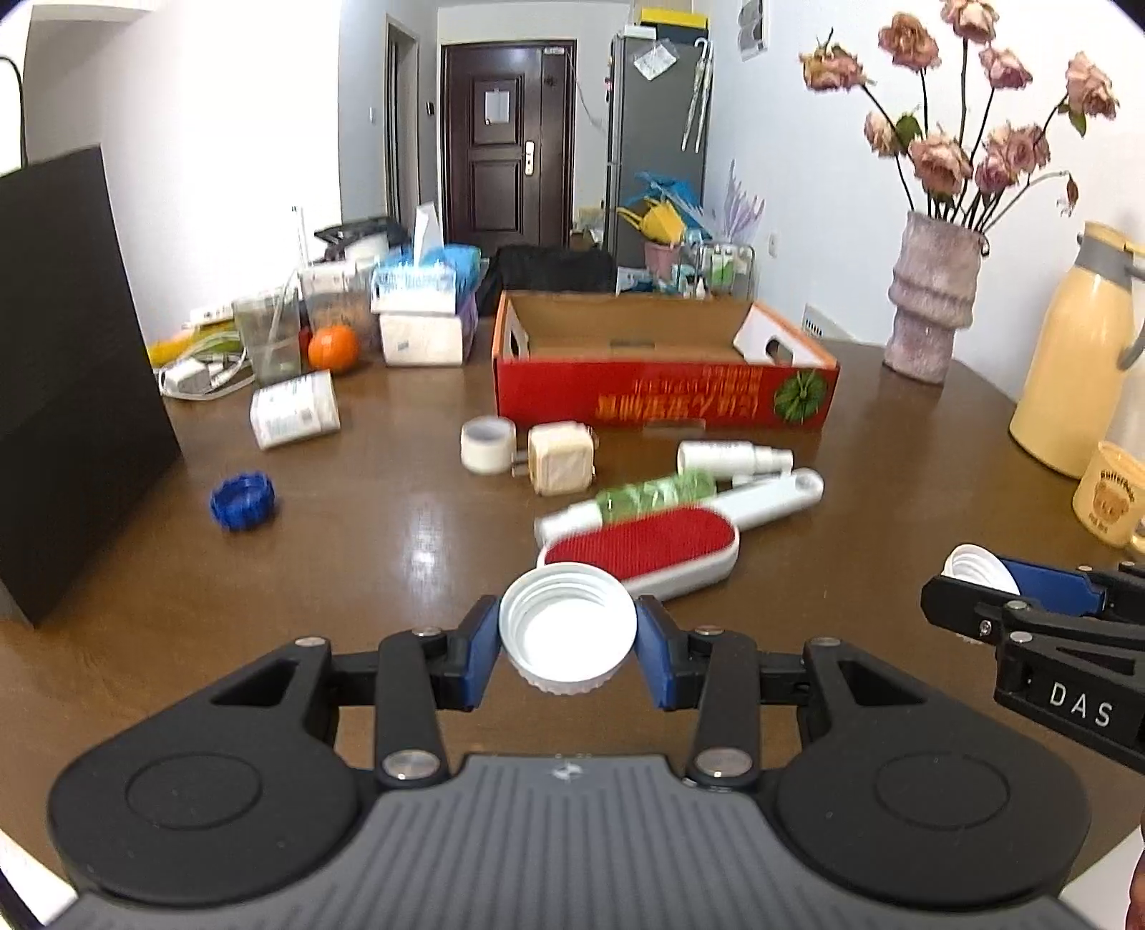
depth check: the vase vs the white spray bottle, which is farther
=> the vase
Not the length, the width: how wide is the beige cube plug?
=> approximately 4.9 cm
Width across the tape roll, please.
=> approximately 4.4 cm
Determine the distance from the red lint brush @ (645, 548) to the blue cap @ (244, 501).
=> approximately 29.5 cm
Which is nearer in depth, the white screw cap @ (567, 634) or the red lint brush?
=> the white screw cap
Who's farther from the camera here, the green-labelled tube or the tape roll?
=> the tape roll
